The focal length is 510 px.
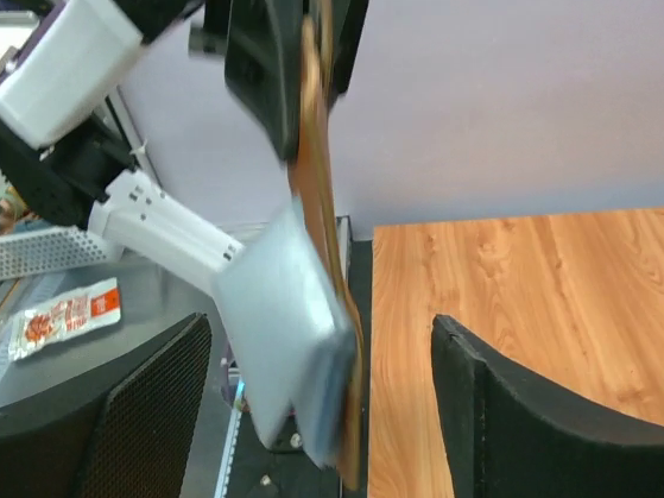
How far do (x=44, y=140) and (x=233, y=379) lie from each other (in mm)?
343

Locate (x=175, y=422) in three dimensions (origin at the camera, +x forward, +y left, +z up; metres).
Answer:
(0.116, 0.036, -0.040)

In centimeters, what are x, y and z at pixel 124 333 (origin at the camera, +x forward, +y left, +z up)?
(71.5, 29.0, -11.8)

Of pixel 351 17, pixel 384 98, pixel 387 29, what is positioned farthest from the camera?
pixel 384 98

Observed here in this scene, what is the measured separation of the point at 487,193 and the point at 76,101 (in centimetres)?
59.2

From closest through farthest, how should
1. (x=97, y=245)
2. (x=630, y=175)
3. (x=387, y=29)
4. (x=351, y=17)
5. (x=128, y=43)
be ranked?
(x=351, y=17) < (x=128, y=43) < (x=387, y=29) < (x=630, y=175) < (x=97, y=245)

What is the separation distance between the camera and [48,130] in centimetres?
41.2

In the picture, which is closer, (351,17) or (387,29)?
(351,17)

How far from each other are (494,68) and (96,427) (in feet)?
2.271

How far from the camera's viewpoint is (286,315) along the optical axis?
0.179 metres

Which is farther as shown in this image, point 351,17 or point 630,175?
point 630,175

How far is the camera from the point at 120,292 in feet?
2.561

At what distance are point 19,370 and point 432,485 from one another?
56.4cm

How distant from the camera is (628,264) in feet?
2.218

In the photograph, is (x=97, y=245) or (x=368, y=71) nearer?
(x=368, y=71)

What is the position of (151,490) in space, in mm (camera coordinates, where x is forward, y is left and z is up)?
(102, 36, -48)

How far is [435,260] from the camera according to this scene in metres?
0.738

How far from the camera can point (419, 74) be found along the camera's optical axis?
679 millimetres

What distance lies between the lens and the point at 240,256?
220 mm

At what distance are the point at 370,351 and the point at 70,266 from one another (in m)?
0.525

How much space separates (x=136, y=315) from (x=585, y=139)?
27.29 inches

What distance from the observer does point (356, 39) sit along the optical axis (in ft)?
0.808

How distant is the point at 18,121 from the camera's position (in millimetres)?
412
